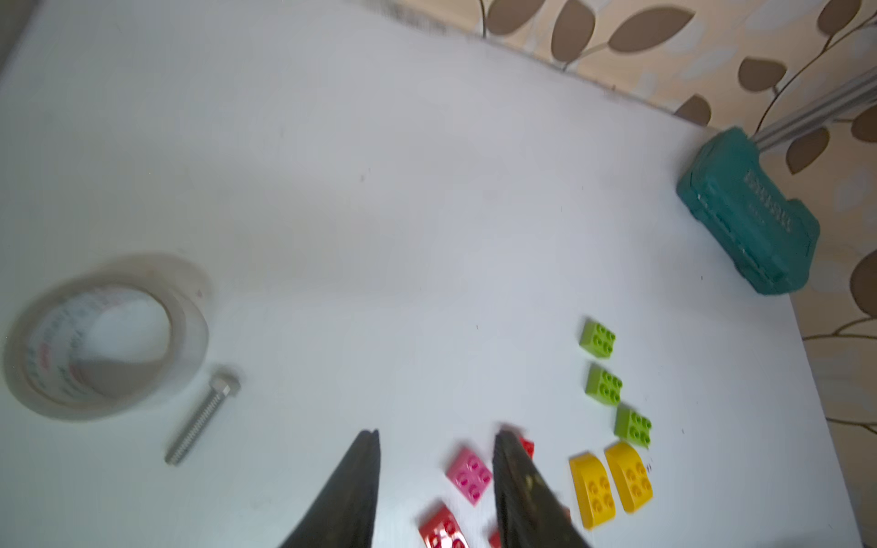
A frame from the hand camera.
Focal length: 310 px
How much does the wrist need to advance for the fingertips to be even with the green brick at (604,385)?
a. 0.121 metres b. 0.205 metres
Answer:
b
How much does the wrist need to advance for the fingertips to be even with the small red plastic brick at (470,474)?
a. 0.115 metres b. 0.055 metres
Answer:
a
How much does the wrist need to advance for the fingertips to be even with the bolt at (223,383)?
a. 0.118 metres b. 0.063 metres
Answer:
a
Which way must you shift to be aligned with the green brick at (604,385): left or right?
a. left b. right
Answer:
b
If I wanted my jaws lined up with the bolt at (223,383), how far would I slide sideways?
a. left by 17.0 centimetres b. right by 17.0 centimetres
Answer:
a
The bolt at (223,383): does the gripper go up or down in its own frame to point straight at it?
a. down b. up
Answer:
a
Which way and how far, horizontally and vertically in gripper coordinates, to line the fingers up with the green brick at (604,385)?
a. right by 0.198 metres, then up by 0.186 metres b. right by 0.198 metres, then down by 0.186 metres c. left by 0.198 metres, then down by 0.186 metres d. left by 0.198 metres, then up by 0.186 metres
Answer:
b
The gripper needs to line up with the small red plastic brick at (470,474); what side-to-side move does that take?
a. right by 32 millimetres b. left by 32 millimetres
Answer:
a
